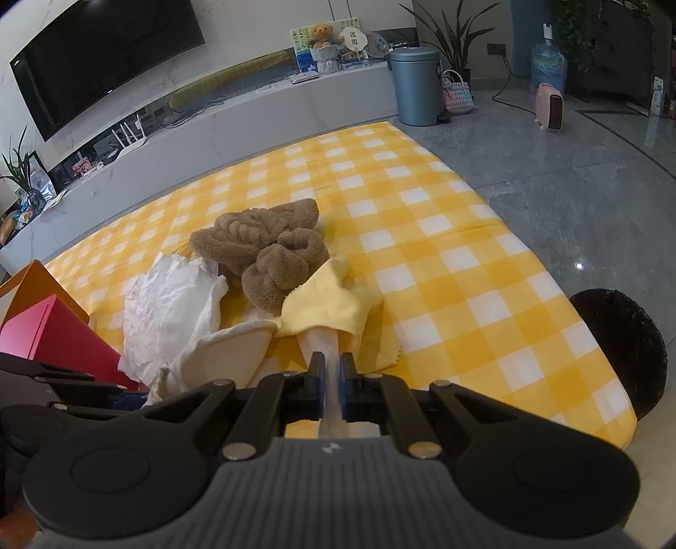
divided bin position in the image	not in frame
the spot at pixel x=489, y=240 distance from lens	266mm
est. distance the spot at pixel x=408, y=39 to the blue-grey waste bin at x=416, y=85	533mm
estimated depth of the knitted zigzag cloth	not in view
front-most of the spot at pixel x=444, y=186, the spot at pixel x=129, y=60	the spot at pixel x=444, y=186
